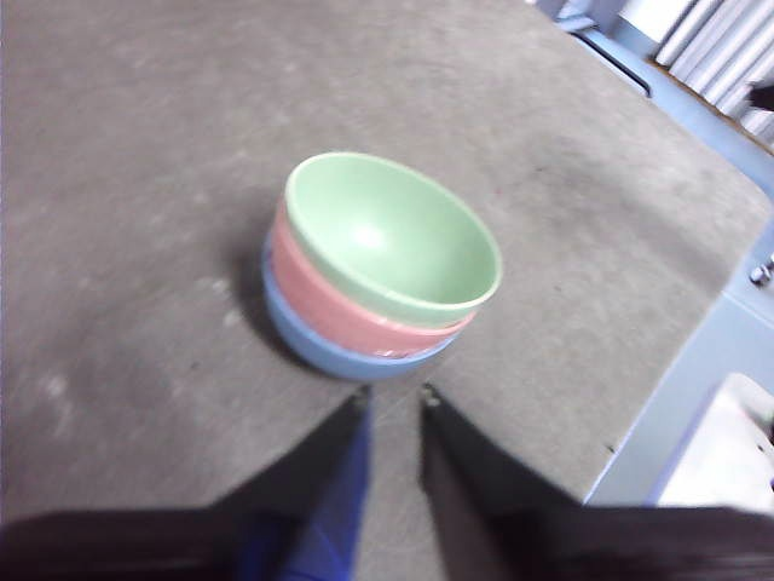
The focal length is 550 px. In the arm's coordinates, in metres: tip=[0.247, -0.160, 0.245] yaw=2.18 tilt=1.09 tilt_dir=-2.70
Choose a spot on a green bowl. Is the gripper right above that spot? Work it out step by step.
Green bowl: pixel (385, 233)
Spot straight below the gripper: below the image
Offset right in the image ~ 0.048 m
Offset up in the image ~ 0.254 m
Image right, in the arm's axes = (cos(yaw), sin(yaw)) = (cos(2.18), sin(2.18)) = (-0.572, 0.820)
Image up, in the arm's axes = (-sin(yaw), cos(yaw)) = (-0.820, -0.572)
Move = offset right * image right + offset up * image up = 0.048 * (-0.572, 0.820) + 0.254 * (-0.820, -0.572) = (-0.236, -0.106) m
New position = tip + move = (0.247, -0.160) + (-0.236, -0.106) = (0.011, -0.266) m
Distance to move = sqrt((-0.236)**2 + (-0.106)**2) = 0.259 m
Lined up (within 0.02 m)? 0.259 >= 0.02, so no
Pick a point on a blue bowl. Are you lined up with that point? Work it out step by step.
Blue bowl: pixel (340, 362)
Spot straight below the gripper: below the image
Offset right in the image ~ 0.017 m
Offset up in the image ~ 0.119 m
Image right, in the arm's axes = (cos(yaw), sin(yaw)) = (cos(2.18), sin(2.18)) = (-0.572, 0.820)
Image up, in the arm's axes = (-sin(yaw), cos(yaw)) = (-0.820, -0.572)
Move = offset right * image right + offset up * image up = 0.017 * (-0.572, 0.820) + 0.119 * (-0.820, -0.572) = (-0.107, -0.054) m
New position = tip + move = (0.247, -0.160) + (-0.107, -0.054) = (0.140, -0.214) m
Distance to move = sqrt((-0.107)**2 + (-0.054)**2) = 0.120 m
Lined up (within 0.02 m)? 0.120 >= 0.02, so no
